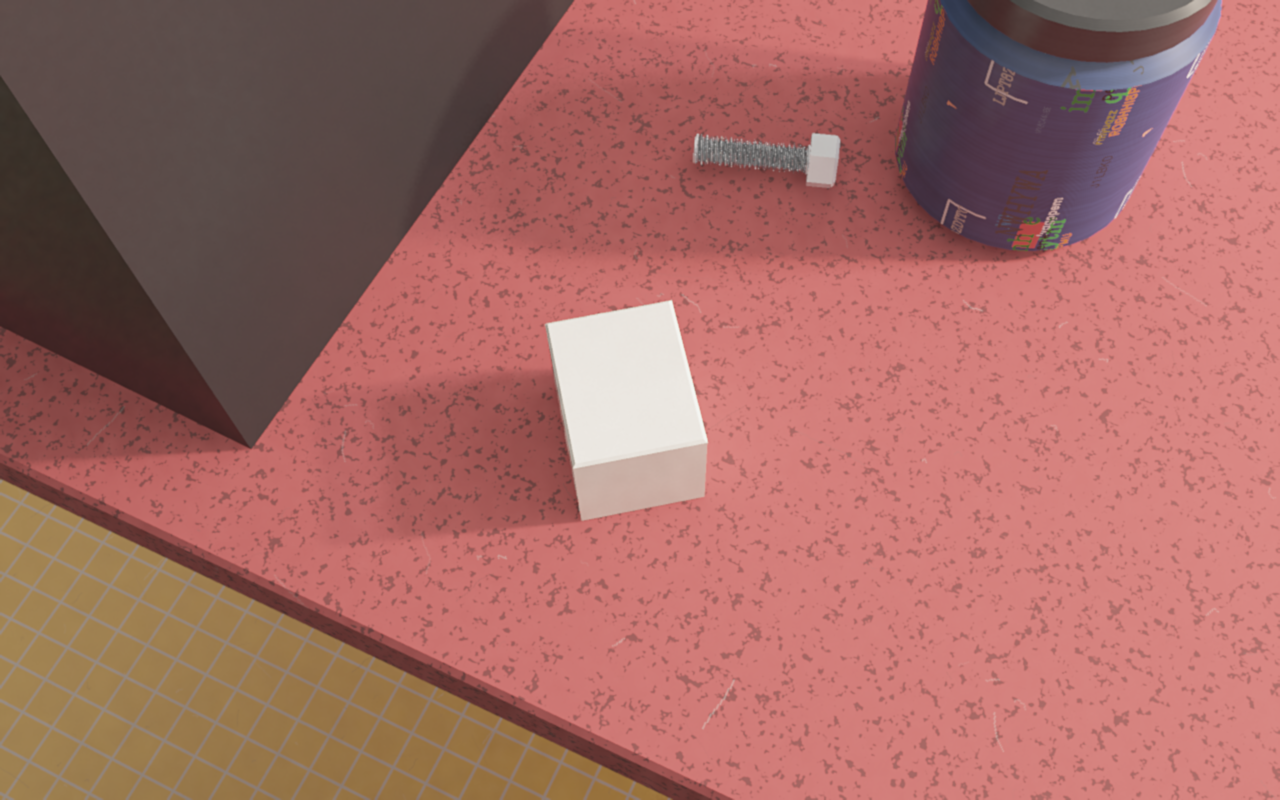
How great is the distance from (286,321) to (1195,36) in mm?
262

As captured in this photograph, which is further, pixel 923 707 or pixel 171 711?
pixel 171 711

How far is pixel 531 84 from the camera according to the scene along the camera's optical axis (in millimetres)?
444

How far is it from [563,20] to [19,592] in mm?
913

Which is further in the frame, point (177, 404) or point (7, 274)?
point (177, 404)

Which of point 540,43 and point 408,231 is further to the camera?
point 540,43

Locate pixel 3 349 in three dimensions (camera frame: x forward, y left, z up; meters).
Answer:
(0.397, 0.199, 0.016)

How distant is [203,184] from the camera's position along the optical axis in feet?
1.006

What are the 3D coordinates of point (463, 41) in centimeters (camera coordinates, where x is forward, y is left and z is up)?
(39.7, 5.5, 11.2)

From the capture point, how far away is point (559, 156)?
0.428 meters

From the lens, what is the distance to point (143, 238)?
0.965 ft

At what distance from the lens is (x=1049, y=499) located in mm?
366

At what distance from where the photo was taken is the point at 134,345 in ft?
1.135

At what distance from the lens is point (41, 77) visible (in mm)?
247

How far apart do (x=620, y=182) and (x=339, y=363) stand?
110mm

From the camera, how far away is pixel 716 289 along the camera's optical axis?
402 millimetres

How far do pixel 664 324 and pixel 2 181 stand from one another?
167mm
